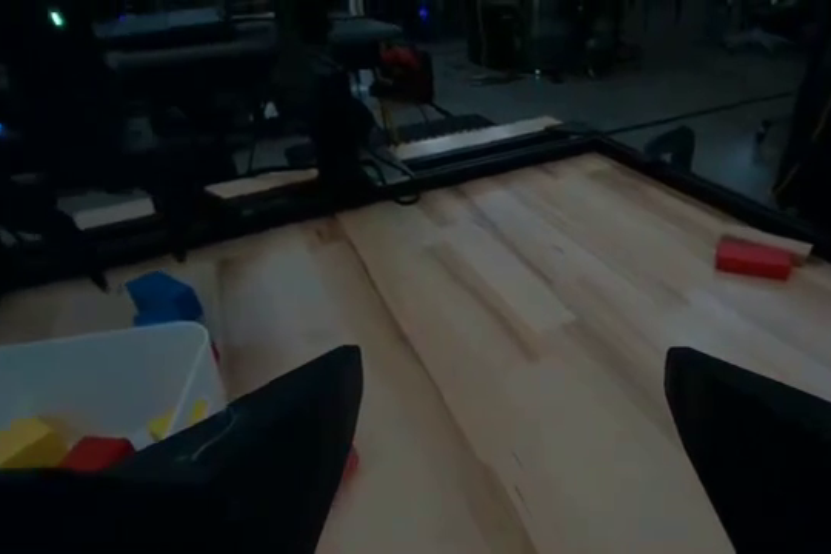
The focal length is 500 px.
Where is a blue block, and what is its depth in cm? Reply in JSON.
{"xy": [163, 294], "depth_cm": 42.6}
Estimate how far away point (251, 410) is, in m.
0.074
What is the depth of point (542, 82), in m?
4.510
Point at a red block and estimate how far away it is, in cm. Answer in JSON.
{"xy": [745, 259], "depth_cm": 45.7}
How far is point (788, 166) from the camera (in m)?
2.380
